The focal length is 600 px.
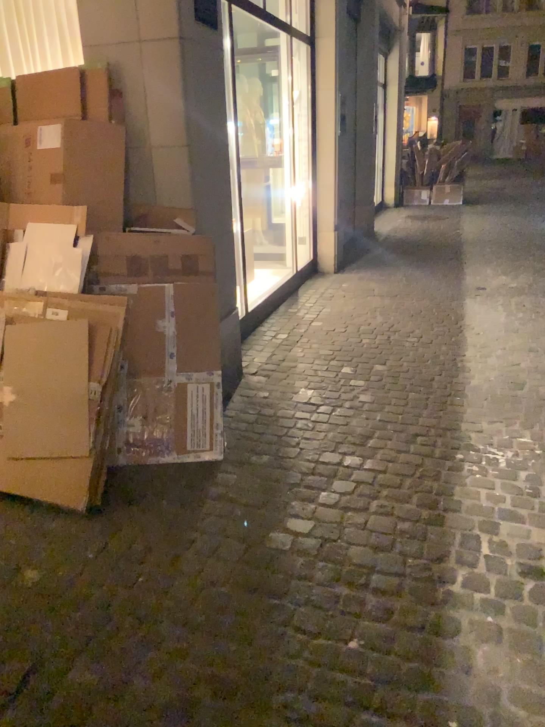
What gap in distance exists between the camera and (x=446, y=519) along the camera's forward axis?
7.43 ft

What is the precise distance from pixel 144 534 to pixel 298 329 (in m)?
2.58

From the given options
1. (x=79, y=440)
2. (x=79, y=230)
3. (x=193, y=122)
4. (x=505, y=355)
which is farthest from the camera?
(x=505, y=355)

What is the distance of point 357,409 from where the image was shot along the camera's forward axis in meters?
3.20

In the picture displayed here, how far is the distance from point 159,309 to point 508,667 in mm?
1888

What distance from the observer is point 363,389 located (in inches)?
136

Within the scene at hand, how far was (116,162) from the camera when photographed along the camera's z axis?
277 centimetres

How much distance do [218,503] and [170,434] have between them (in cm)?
45

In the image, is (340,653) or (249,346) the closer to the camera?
(340,653)

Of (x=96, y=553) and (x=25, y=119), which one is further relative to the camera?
(x=25, y=119)

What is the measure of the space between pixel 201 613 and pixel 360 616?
1.59ft

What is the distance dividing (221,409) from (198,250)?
86 centimetres

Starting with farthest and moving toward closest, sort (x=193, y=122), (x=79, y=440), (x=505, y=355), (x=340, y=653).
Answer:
(x=505, y=355) → (x=193, y=122) → (x=79, y=440) → (x=340, y=653)

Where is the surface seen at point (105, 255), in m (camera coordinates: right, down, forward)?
(-0.76, -0.45, 2.73)

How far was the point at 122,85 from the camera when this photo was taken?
2764mm

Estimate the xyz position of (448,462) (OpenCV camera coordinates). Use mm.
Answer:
(781, 473, 2650)

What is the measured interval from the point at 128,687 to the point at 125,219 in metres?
2.01

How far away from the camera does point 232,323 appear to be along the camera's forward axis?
137 inches

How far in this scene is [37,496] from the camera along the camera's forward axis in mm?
2363

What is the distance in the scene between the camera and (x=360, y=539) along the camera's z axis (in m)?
2.16

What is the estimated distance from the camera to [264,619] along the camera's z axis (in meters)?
1.82

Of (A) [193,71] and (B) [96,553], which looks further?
(A) [193,71]

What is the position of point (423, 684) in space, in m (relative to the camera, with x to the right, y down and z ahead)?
(0.40, 0.87, 1.59)
